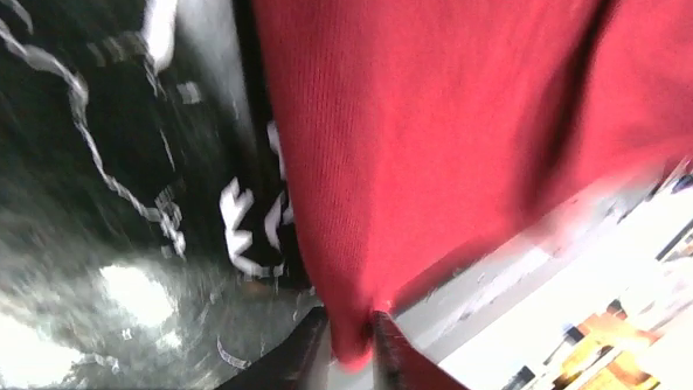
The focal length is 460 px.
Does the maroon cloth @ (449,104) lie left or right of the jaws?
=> It's right for the maroon cloth @ (449,104).
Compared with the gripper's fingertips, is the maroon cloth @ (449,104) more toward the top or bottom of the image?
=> The maroon cloth @ (449,104) is nearer the top of the image than the gripper's fingertips.
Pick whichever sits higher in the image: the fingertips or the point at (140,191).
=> In the image, the point at (140,191) appears higher than the fingertips.
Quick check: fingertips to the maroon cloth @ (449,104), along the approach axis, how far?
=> The maroon cloth @ (449,104) is 16 mm ahead.
